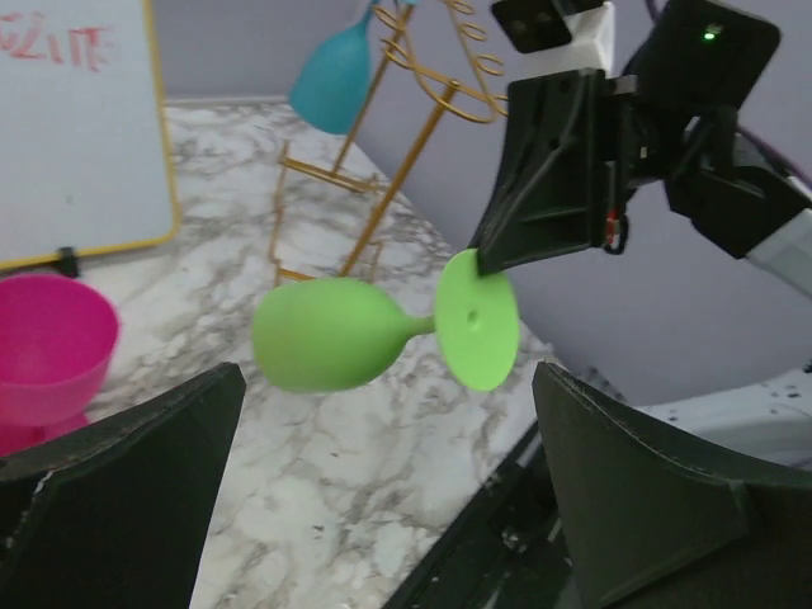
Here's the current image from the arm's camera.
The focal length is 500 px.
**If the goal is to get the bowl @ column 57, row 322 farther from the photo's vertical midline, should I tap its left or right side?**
right

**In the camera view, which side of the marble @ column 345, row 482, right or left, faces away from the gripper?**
left

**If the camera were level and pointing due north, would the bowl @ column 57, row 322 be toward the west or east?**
west

